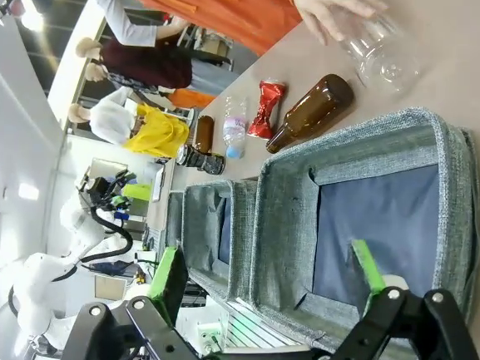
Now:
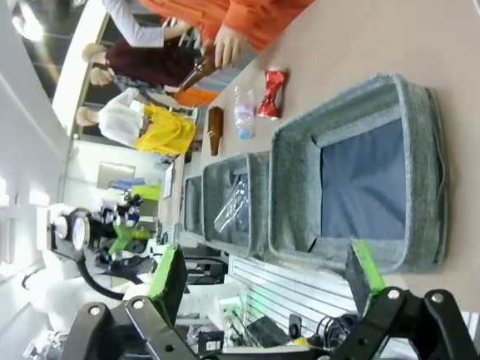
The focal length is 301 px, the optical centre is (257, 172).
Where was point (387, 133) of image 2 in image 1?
[406, 180]
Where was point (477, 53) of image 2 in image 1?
out of view
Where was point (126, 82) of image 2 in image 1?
[119, 80]
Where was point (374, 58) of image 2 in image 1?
[395, 81]
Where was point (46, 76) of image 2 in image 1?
[44, 67]
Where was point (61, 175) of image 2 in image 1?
[52, 168]
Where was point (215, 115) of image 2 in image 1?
[205, 126]
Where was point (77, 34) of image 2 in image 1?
[78, 26]
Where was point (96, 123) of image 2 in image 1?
[88, 121]
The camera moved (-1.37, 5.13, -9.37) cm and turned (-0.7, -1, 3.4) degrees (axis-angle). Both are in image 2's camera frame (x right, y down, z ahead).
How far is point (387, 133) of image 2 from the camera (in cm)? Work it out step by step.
Match in image 1: (406, 180)
Lens distortion: too large to triangulate
Estimated depth ~ 39.3 cm
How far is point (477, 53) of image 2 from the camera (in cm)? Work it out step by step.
Match in image 1: out of view, so can't triangulate
Estimated depth ~ 26.8 cm
